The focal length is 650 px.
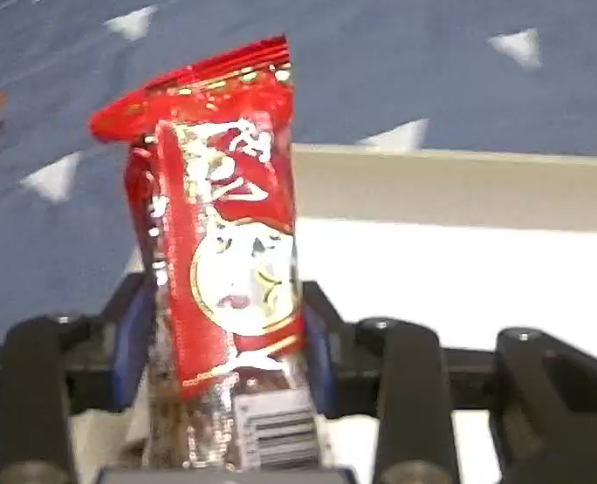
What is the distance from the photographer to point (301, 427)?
0.419 ft

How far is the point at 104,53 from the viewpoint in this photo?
448 millimetres

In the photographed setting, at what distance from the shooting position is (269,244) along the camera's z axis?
0.141m

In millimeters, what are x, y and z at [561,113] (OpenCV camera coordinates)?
(174, -78, 396)

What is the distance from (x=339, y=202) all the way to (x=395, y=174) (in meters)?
0.036

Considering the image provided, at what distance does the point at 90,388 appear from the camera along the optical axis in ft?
0.308

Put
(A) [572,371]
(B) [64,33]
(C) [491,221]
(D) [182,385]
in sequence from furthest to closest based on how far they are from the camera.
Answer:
(B) [64,33], (C) [491,221], (D) [182,385], (A) [572,371]

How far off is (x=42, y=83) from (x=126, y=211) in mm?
141

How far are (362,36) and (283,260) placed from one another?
1.140ft

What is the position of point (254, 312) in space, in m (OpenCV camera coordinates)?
(-0.009, 0.015, 0.137)

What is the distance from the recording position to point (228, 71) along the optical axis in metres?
0.155

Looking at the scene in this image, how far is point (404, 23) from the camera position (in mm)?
455

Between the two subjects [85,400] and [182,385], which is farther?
[182,385]

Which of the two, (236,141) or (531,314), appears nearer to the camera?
(236,141)

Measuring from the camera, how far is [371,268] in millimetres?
343

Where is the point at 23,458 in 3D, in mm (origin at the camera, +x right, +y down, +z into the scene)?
(-28, 24, 62)

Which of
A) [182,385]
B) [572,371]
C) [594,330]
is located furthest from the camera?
[594,330]

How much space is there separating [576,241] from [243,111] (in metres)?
0.258

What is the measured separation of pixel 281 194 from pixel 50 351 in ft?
0.237

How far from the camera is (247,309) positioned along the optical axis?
0.137 metres

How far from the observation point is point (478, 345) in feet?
1.018

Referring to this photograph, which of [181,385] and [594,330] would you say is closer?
[181,385]

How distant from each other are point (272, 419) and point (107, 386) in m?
0.044
